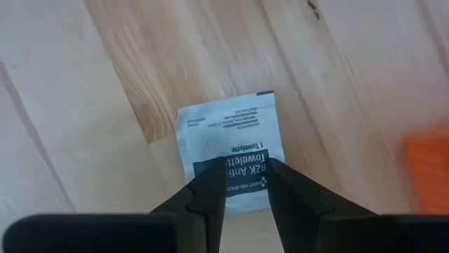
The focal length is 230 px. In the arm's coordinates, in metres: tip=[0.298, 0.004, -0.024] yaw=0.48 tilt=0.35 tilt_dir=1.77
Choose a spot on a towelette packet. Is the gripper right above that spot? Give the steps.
Towelette packet: pixel (224, 133)
Going straight down, the gripper lands at: (246, 166)
Offset right in the picture ≈ -0.011 m
Offset up in the picture ≈ 0.016 m
Picture right, in the arm's axes = (cos(yaw), sin(yaw)) = (cos(0.48), sin(0.48)) = (0.887, 0.462)
Picture up, in the arm's axes = (-sin(yaw), cos(yaw)) = (-0.462, 0.887)
Move = offset right * picture right + offset up * picture up = -0.011 * (0.887, 0.462) + 0.016 * (-0.462, 0.887) = (-0.017, 0.009) m
Target = tip + move = (0.298, 0.004) + (-0.017, 0.009) = (0.281, 0.013) m
Length of the move = sqrt((-0.017)^2 + 0.009^2) = 0.019 m
Lined up (within 0.02 m)? 0.019 < 0.02, so yes
